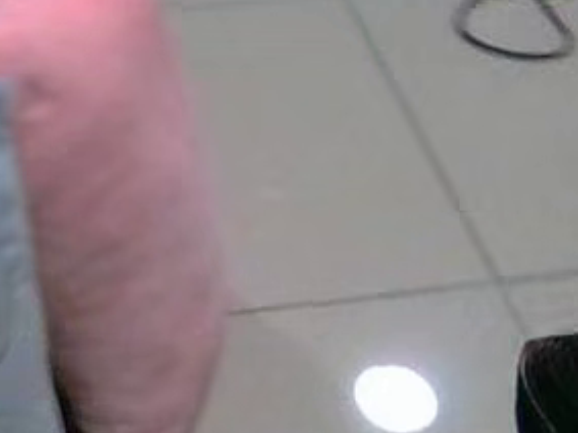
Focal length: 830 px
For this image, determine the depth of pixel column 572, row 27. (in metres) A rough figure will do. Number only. 1.16
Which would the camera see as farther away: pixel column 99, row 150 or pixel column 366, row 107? pixel column 366, row 107
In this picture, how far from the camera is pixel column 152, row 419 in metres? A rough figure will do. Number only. 0.57
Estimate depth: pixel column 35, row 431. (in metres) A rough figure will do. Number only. 0.41
